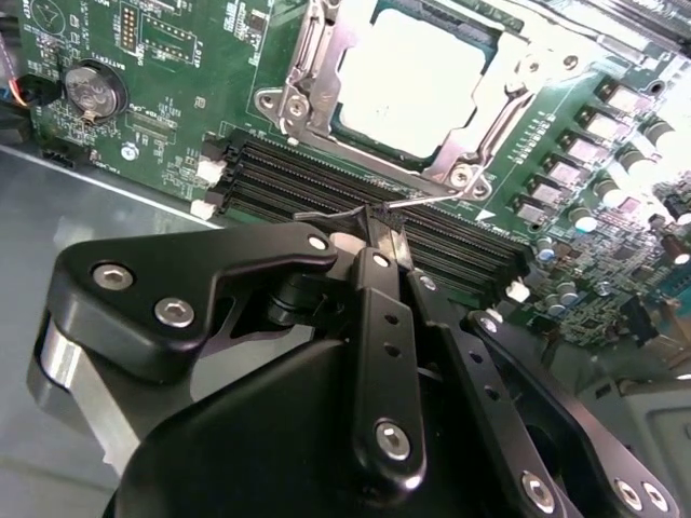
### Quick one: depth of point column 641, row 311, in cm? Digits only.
19.9

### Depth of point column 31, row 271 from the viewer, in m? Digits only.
0.154

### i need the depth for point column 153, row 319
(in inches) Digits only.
2.8

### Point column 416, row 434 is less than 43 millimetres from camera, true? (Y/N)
N

